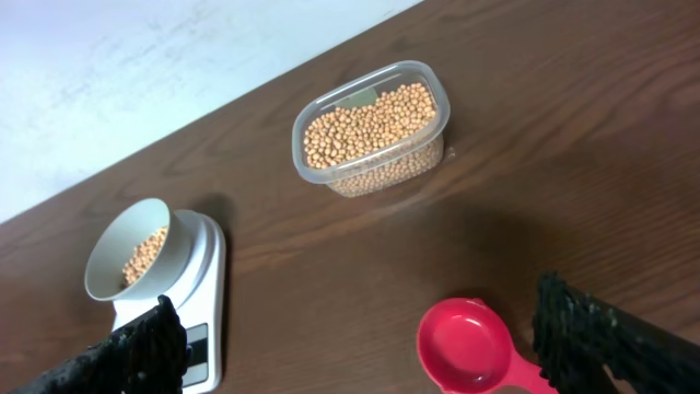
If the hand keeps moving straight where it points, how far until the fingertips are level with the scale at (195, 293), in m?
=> About 0.24m.
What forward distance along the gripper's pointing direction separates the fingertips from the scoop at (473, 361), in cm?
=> Estimated 11cm.
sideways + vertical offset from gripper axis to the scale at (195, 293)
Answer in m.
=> To line the gripper up with the scale at (195, 293) in its own frame, it should move 0.17m to the left and 0.19m down.
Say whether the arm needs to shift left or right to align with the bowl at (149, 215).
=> Left, as far as I can tell.
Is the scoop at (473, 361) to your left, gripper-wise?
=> No.
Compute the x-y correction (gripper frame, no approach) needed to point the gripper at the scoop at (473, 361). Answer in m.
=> Move the gripper 0.09m to the right and 0.14m down.
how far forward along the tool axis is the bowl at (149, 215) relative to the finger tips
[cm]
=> 31cm from the fingertips.
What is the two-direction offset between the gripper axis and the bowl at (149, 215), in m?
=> In gripper coordinates, pointing the fingers straight at the bowl at (149, 215) calls for a shift of 0.24m to the left and 0.13m down.
